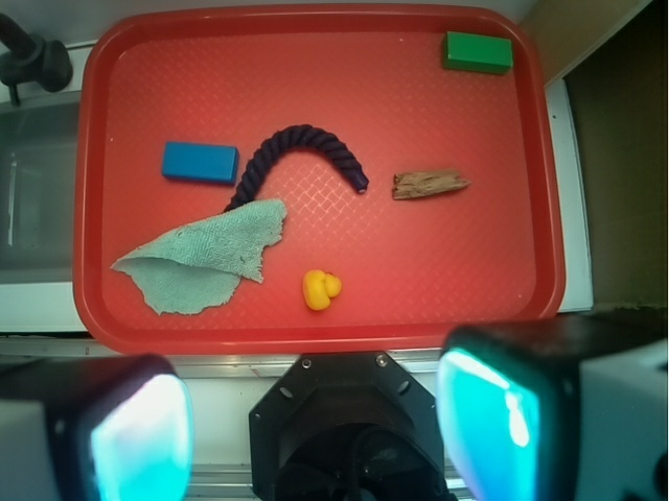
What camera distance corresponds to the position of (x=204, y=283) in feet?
0.977

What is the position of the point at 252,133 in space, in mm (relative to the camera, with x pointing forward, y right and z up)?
(313, -60, 112)

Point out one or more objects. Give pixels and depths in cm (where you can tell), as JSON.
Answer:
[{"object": "dark rope", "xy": [302, 137]}, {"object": "red tray", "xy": [314, 63], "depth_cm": 31.9}, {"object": "cloth", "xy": [209, 256], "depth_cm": 29.2}]

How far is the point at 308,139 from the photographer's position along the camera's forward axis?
303 millimetres

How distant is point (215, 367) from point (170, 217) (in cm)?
14.0

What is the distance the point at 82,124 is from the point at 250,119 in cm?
15.4

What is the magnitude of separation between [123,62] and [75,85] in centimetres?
5.6

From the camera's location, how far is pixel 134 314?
30.0cm

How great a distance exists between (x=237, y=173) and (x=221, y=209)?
0.036 m

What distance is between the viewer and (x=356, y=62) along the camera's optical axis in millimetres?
320

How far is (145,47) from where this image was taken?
320 millimetres

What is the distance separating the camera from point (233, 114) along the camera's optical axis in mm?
314

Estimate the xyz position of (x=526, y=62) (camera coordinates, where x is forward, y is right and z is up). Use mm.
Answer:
(309, 199, 185)

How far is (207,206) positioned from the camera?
0.307 m

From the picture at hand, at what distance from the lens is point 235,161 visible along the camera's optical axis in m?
0.304
